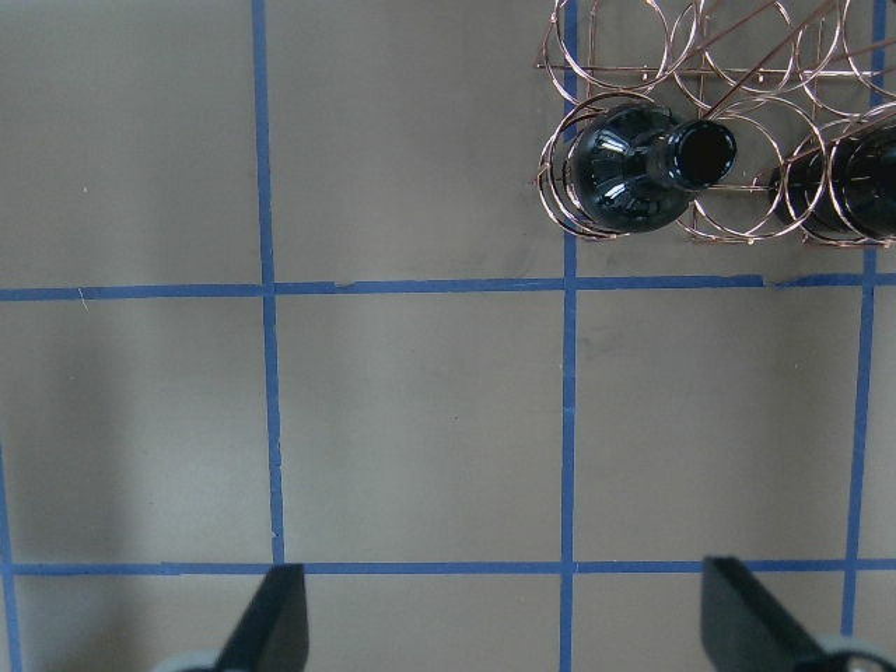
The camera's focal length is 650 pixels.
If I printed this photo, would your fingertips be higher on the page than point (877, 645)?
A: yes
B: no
A: yes
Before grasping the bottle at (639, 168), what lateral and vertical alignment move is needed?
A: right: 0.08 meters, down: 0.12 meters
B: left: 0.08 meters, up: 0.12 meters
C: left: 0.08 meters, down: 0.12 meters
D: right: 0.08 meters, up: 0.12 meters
D: right: 0.08 meters, up: 0.12 meters
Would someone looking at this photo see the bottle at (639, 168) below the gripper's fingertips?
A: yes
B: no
B: no
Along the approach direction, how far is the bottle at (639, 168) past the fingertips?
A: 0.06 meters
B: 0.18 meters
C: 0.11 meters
B: 0.18 meters
